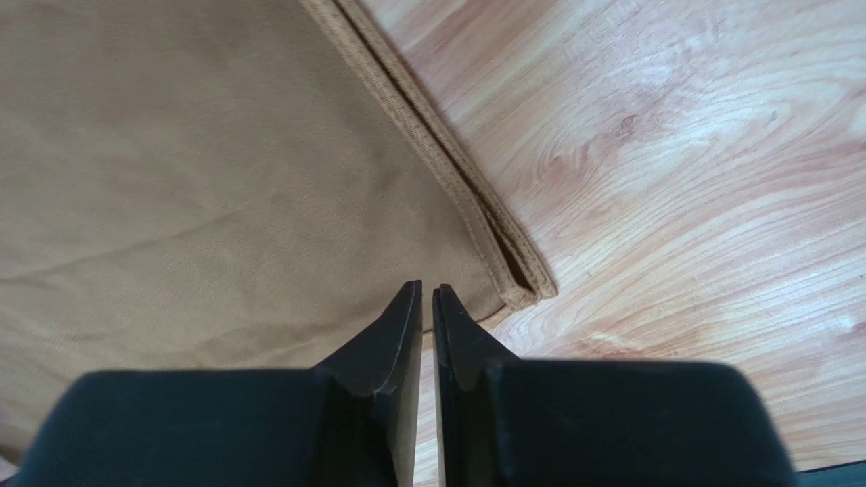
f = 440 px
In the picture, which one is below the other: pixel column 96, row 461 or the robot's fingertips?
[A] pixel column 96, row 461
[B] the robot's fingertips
[A]
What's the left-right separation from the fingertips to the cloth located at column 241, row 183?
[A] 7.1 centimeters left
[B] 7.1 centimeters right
[A]
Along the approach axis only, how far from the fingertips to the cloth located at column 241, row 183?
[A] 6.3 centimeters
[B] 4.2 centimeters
[B]
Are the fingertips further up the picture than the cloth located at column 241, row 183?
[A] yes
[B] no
[B]
